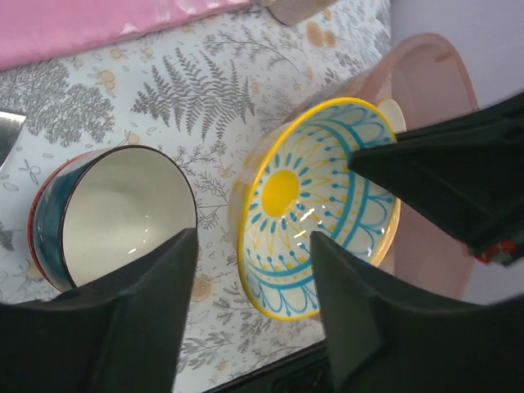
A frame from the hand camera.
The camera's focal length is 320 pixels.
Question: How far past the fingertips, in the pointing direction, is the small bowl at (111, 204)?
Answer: Around 9.1 cm to go.

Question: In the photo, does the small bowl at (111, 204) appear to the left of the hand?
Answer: yes

